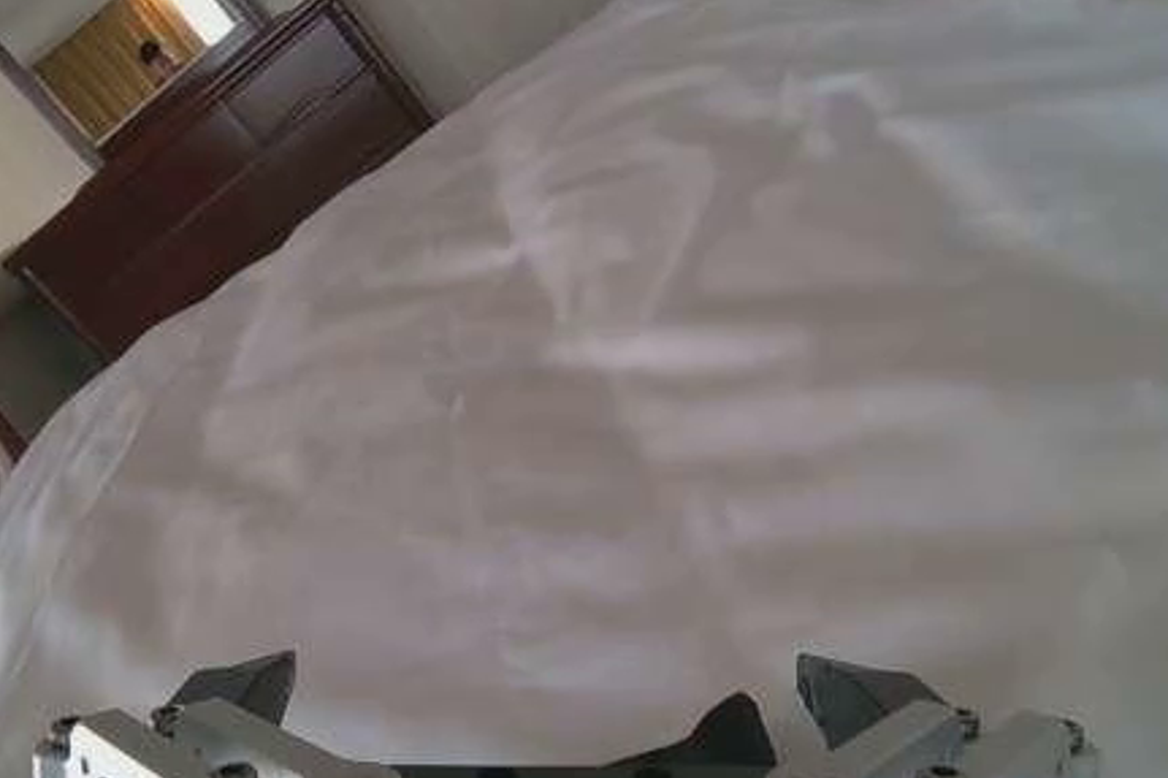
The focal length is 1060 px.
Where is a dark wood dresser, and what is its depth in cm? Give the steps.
Position in the image: (258, 139)
Opposite edges: (52, 304), (376, 50)
Size in the image = sqrt((376 - 52)^2 + (304 - 50)^2) = 412 px
Actual size ≈ 114.0 cm
Depth = focal length * actual size / size in the image = 1060 * 114.0 / 412 = 293.3 cm
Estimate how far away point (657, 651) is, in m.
0.296
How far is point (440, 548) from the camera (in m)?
0.416
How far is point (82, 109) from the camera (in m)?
3.136
